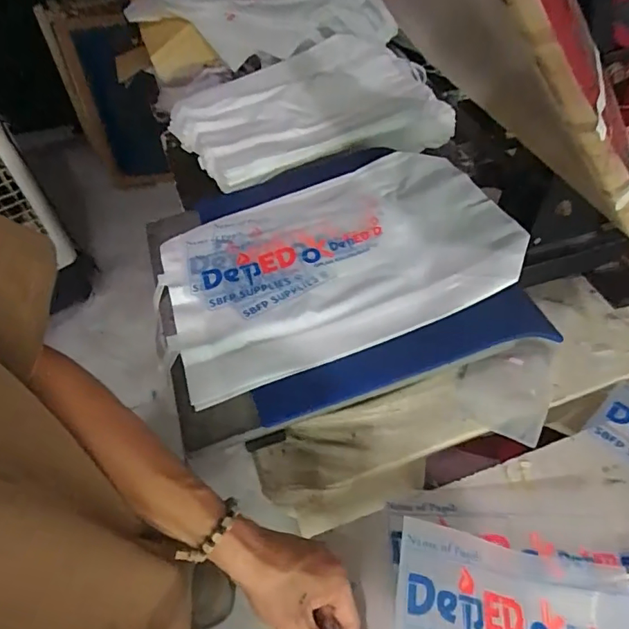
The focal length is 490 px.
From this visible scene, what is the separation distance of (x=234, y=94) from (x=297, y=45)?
179 millimetres

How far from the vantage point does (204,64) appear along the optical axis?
3.708 ft

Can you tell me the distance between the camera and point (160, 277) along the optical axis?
2.067 ft

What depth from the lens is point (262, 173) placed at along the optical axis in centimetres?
76.8

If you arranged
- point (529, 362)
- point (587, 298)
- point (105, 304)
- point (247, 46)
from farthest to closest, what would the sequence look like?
point (105, 304) → point (247, 46) → point (587, 298) → point (529, 362)

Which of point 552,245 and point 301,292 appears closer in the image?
point 301,292

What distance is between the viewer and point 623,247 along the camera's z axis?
720 mm

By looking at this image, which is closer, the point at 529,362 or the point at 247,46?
the point at 529,362

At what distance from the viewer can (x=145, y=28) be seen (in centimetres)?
123.0

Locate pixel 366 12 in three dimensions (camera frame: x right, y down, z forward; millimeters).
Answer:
(116, -682, 1095)

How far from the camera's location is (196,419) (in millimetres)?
519

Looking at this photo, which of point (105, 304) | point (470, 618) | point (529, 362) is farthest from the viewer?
point (105, 304)

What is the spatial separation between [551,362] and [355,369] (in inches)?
11.53

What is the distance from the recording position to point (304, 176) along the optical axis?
758mm

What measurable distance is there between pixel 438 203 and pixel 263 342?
301 millimetres

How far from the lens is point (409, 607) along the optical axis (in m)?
0.451

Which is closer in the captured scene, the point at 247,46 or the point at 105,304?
the point at 247,46

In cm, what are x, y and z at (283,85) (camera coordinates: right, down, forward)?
(-6.1, -44.4, 93.6)

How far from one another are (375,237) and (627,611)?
460mm

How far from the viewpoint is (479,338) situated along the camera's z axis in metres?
0.549

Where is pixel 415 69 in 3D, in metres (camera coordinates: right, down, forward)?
(0.196, -0.478, 0.956)

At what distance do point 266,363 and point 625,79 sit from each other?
18.39 inches

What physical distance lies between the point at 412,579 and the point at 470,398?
0.256m
